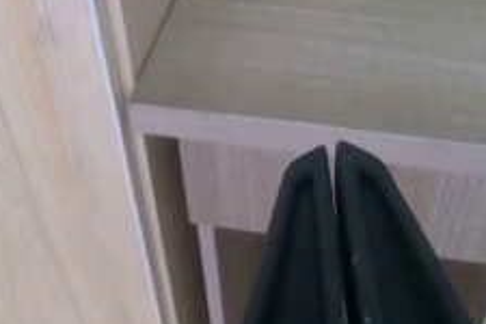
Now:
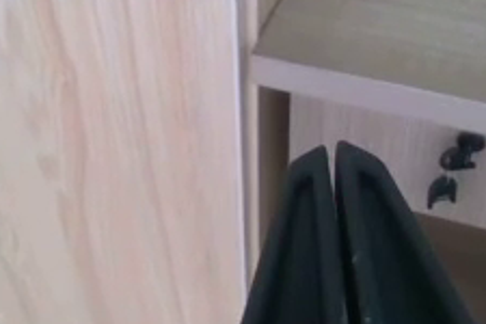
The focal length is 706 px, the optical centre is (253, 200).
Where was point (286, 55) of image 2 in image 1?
[165, 100]
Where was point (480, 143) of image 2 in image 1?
hidden
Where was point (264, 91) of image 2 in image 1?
[150, 139]
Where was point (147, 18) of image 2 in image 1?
[12, 74]
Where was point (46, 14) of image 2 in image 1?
out of view
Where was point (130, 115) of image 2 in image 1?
[11, 174]
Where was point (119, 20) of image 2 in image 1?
out of view
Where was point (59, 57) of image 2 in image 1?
out of view
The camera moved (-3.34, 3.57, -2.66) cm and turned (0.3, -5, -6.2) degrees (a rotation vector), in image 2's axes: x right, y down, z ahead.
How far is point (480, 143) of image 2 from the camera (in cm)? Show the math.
In image 1: hidden, so can't triangulate
Depth by eye ≈ 51.3 cm
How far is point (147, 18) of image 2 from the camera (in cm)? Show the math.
In image 1: (12, 74)
Lens distortion: small
Corrected for the turn = (12, 74) rotated by (-0.3, 5, 6.2) degrees = (93, 59)
Parallax in x = 93 - 147 = -54 px
Pixels from centre = 93 - 253 = -160 px
Depth = (focal length · move right - pixels from centre · move ahead) / parallax = (706 · (-3.34) - (-160) · (-2.66)) / (-54) = (-2358.04 - 425.6) / (-54) = -2783.64 / (-54) = 51.5 cm
